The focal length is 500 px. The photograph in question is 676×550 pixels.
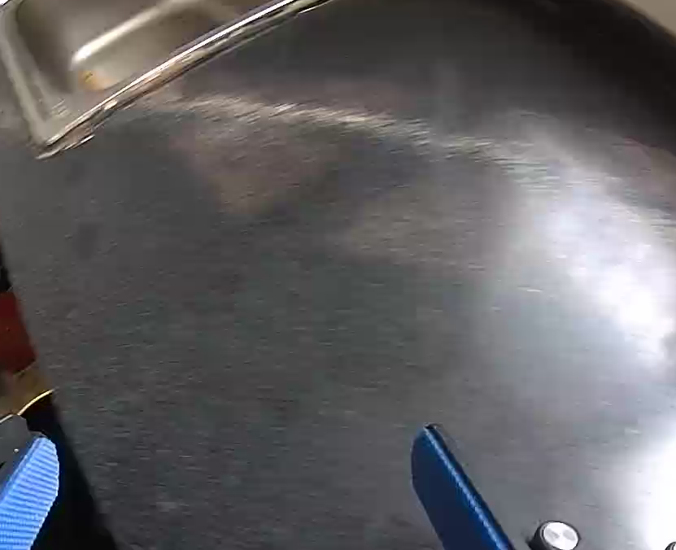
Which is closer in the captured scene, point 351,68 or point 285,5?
point 351,68

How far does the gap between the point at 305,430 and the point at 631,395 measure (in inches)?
6.96

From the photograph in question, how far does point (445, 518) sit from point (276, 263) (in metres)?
0.205

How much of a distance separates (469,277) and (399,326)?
49 millimetres

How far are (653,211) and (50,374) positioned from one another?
1.311 feet

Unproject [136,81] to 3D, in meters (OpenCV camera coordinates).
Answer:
(-0.162, -0.166, 0.373)

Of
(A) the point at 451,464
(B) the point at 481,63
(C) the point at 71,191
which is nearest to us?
(A) the point at 451,464

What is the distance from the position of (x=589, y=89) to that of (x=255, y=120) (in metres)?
0.263

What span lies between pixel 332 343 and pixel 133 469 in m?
0.124

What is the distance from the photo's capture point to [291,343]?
0.851 feet

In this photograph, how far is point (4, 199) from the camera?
34.0cm

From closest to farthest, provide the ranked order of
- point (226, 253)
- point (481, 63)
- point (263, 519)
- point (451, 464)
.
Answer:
1. point (451, 464)
2. point (263, 519)
3. point (226, 253)
4. point (481, 63)

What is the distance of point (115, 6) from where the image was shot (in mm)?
683

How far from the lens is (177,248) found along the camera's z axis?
0.970 ft

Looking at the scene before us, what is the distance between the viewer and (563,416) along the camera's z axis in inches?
9.02

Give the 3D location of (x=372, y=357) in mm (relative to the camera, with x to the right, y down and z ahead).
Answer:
(18, 42, 253)

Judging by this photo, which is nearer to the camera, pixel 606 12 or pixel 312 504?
pixel 312 504

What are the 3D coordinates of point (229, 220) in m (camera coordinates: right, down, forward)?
(-0.066, -0.034, 0.303)

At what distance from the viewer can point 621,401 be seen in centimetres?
22.9

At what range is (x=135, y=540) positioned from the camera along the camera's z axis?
8.33 inches

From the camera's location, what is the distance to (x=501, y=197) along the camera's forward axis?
0.294 m

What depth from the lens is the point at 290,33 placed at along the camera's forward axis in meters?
0.398

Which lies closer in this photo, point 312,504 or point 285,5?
point 312,504
